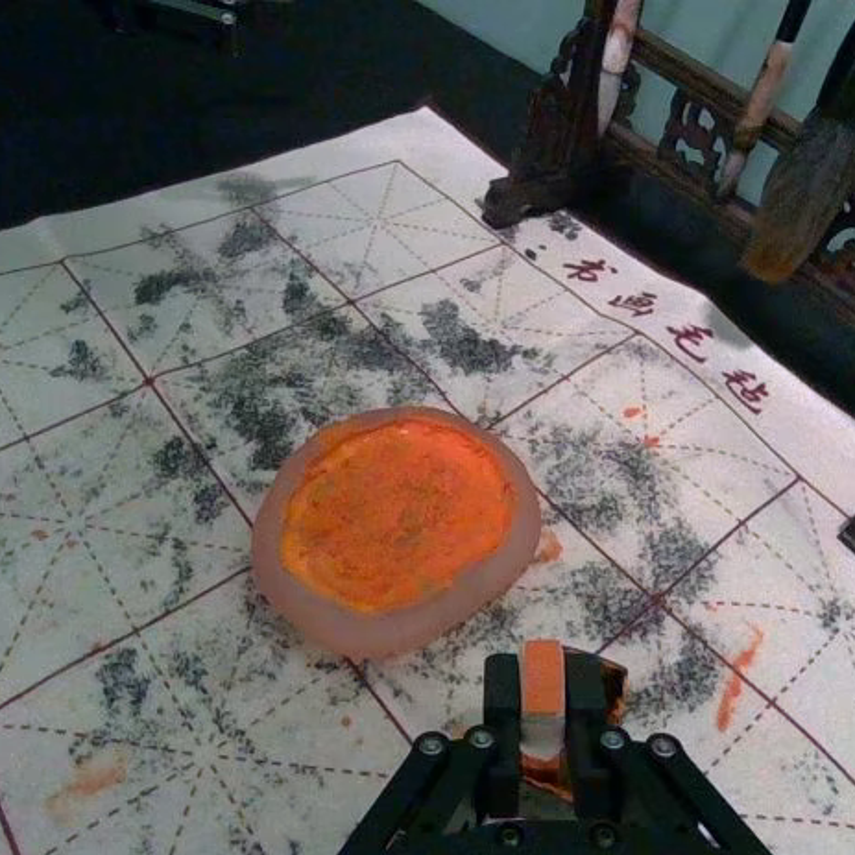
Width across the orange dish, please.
100 mm.
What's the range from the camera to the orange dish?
260 mm.
